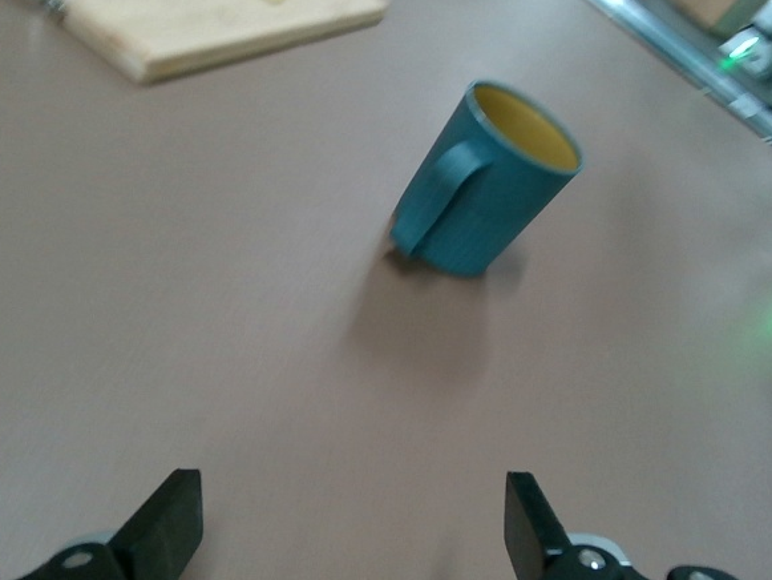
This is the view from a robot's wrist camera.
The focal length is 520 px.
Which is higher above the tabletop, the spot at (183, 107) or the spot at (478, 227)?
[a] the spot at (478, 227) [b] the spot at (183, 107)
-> [a] the spot at (478, 227)
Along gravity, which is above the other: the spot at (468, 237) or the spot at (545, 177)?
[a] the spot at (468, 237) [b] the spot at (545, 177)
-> [b] the spot at (545, 177)
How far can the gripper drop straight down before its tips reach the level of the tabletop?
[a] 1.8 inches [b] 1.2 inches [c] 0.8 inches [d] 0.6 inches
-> [a] 1.8 inches
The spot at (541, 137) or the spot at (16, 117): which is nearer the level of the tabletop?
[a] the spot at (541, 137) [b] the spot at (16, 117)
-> [b] the spot at (16, 117)
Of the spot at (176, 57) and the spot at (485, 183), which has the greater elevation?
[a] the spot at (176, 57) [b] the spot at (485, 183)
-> [b] the spot at (485, 183)
